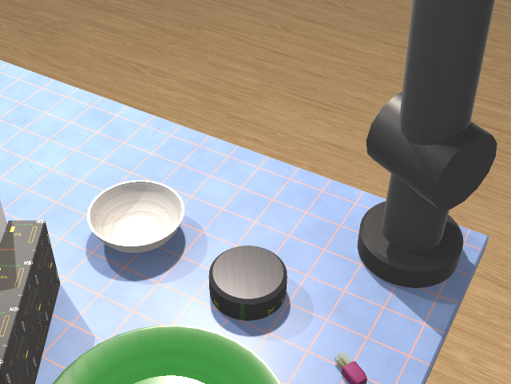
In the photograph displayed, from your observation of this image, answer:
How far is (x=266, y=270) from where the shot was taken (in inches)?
31.26

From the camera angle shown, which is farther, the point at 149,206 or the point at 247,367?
the point at 149,206

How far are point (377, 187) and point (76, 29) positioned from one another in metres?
1.487

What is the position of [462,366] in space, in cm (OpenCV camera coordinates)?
(51.5, 43.2, 182.0)

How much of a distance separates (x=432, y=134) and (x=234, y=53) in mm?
2271

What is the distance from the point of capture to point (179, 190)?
0.942 metres

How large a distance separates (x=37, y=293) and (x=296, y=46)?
2363 millimetres

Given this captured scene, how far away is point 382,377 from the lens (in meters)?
0.736

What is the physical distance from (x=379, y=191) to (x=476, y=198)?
300 mm

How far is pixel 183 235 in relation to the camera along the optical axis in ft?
2.888

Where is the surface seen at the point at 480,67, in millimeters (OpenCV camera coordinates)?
(207, -114, 673)

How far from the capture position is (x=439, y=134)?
0.705m

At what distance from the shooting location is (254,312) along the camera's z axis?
0.773 meters

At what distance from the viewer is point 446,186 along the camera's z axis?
725mm

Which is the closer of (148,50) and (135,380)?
(135,380)

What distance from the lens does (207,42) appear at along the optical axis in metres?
2.970

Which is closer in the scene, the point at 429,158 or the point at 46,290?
the point at 429,158
